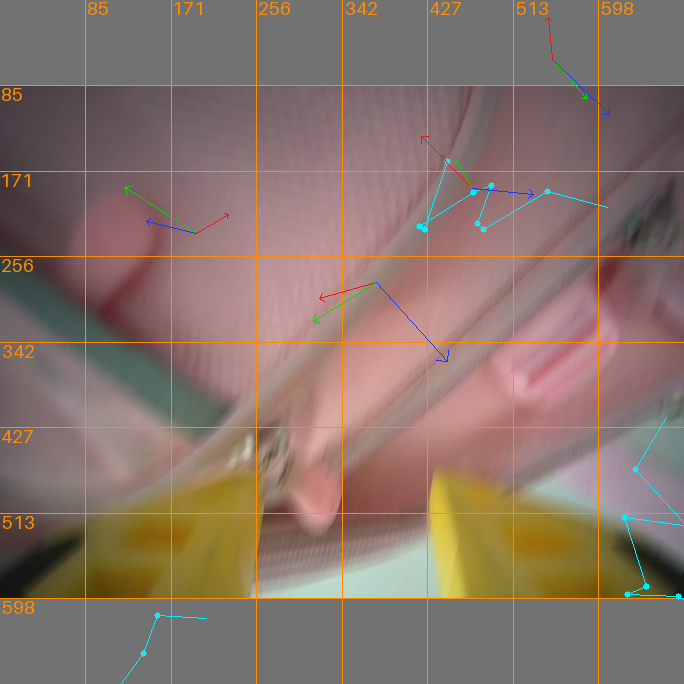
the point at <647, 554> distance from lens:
6.3 cm
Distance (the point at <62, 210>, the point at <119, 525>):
5.4 cm
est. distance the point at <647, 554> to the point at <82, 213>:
10.6 cm
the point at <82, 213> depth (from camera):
7.2 cm
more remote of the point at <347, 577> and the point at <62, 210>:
The point at <347, 577>
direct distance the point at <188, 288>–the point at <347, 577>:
16.5 cm
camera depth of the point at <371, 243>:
7.5 cm
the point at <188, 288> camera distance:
7.6 cm
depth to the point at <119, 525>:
6.7 cm
